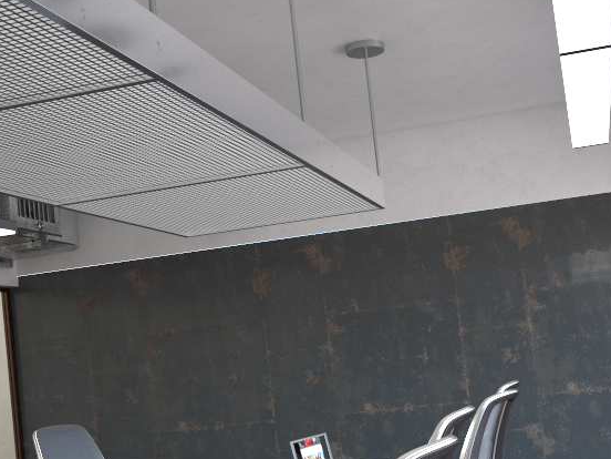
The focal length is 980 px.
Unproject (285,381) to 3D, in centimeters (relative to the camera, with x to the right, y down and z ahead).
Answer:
(-19, 139, 892)

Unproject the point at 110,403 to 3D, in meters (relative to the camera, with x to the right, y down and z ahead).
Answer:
(-1.87, 1.66, 9.41)

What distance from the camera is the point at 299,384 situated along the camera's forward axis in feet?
29.1

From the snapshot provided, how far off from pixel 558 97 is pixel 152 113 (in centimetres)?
535

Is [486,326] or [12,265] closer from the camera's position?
[486,326]

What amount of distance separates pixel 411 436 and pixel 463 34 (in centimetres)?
376

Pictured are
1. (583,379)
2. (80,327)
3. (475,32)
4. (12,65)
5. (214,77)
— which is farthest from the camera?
(80,327)

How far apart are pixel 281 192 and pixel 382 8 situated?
49.4 inches

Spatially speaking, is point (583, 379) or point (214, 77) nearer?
point (214, 77)

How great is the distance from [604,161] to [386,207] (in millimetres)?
1930

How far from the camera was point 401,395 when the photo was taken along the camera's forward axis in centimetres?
860

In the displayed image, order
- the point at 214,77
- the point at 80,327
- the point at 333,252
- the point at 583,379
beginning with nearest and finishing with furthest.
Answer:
1. the point at 214,77
2. the point at 583,379
3. the point at 333,252
4. the point at 80,327

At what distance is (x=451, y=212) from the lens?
28.4ft

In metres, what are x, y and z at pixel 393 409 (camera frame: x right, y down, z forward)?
(0.78, 1.60, 8.61)

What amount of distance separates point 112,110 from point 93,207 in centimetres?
189

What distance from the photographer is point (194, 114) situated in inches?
145

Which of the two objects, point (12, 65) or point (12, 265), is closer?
point (12, 65)

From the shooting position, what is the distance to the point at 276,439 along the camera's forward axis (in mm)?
8893

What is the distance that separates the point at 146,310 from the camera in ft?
30.8

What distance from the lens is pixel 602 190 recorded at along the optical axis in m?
8.29

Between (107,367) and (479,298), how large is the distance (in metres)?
3.62

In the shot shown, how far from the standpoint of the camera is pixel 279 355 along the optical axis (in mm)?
8962

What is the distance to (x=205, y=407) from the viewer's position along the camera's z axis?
29.9 ft
